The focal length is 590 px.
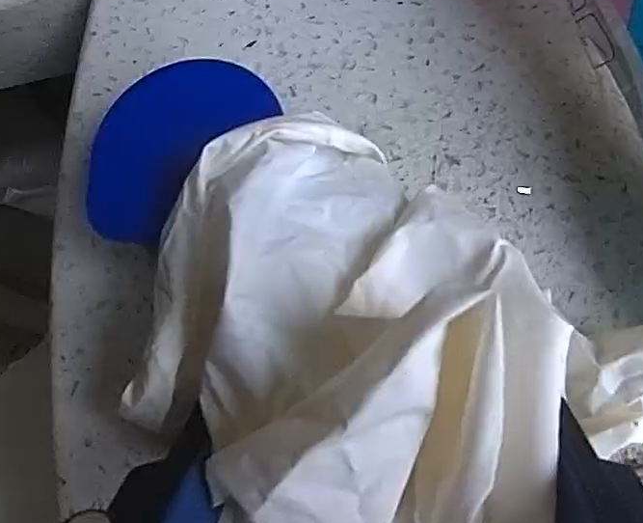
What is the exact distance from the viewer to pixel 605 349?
103 millimetres

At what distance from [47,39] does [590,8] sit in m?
0.176

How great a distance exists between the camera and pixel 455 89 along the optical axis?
12.9 cm

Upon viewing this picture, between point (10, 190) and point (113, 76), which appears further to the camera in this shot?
point (10, 190)

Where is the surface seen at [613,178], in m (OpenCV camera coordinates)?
(0.066, -0.019, 0.119)

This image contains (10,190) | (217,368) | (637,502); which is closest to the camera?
(637,502)

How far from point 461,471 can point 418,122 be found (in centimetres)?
7.7

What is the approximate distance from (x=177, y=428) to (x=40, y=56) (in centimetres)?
16.1

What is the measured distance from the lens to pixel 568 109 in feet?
0.410

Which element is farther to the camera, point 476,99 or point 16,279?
point 16,279

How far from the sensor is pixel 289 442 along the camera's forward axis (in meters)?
0.082

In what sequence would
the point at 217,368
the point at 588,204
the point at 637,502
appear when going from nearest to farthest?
the point at 637,502, the point at 217,368, the point at 588,204

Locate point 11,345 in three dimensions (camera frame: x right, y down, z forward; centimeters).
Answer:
(-55.8, 15.0, 92.6)

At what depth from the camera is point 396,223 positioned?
0.314 feet

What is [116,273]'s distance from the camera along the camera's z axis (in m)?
0.125

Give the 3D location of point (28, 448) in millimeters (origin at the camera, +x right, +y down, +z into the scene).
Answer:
(-527, 328, 902)

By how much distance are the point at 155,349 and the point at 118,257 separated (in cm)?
3.5

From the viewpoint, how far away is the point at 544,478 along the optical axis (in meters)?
0.085

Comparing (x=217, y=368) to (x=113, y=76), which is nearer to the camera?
(x=217, y=368)

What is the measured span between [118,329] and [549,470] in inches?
3.59

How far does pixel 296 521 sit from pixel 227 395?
0.024 m

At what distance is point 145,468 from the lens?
8.8 centimetres

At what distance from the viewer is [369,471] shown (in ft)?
0.268
